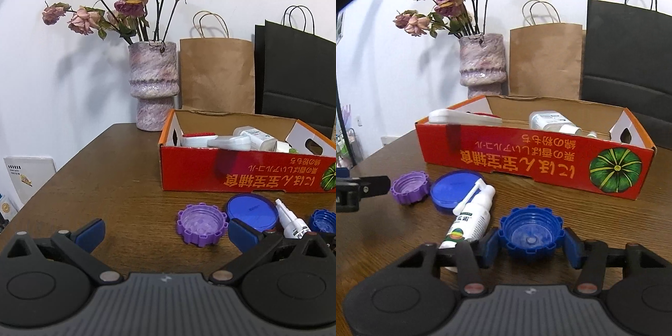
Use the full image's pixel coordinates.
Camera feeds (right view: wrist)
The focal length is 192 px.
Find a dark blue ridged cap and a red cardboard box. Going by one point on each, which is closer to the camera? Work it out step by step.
Dark blue ridged cap: pixel (531, 232), depth ≈ 14.3 cm
Red cardboard box: pixel (531, 155), depth ≈ 21.5 cm
Depths: 14.3 < 21.5
Closer to the camera: dark blue ridged cap
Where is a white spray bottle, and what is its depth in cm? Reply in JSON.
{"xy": [471, 217], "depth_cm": 15.0}
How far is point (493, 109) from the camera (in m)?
0.429
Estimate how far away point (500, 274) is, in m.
0.137
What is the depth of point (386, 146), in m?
0.368
